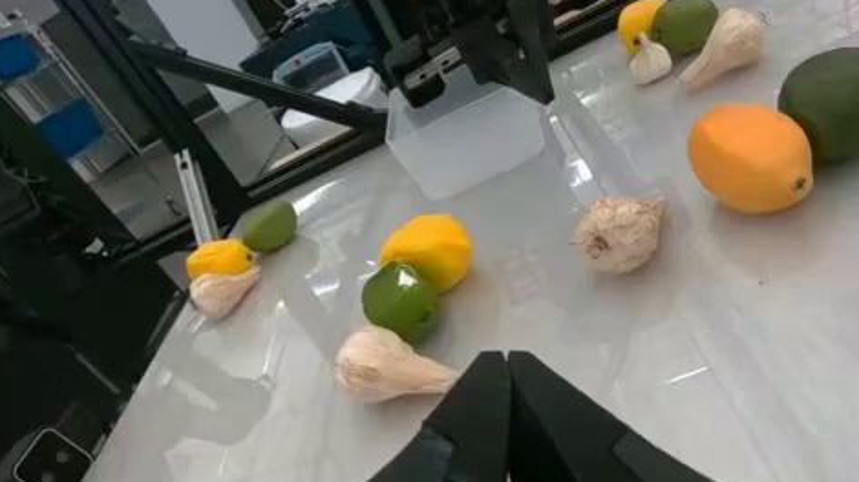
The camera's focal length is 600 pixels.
Scanning the image from right to left, is the green lime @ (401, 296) passed before the garlic bulb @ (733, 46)? Answer: no
To move the view from the green lime over to the garlic bulb, should the frame pan right or left? Answer: right
